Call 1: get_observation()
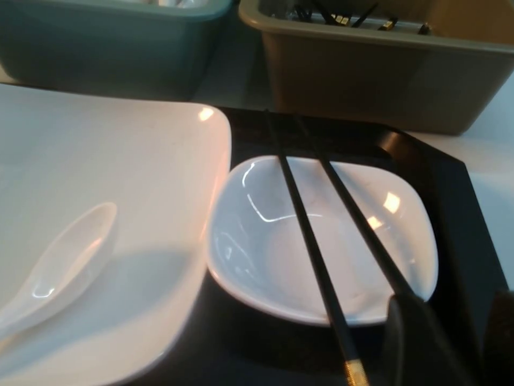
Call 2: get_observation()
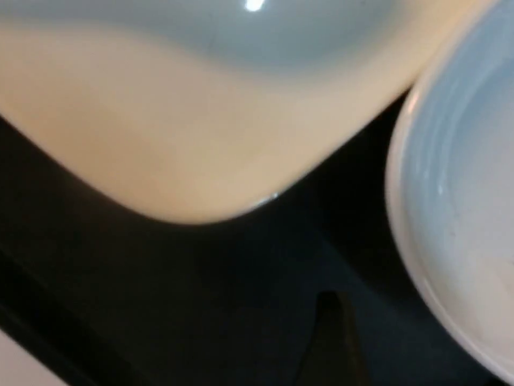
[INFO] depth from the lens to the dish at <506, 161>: 6.5 inches
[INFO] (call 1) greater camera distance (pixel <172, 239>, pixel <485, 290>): pixel <172, 239>
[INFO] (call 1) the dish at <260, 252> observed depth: 11.4 inches
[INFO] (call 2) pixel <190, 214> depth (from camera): 5.1 inches
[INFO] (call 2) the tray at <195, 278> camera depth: 6.3 inches
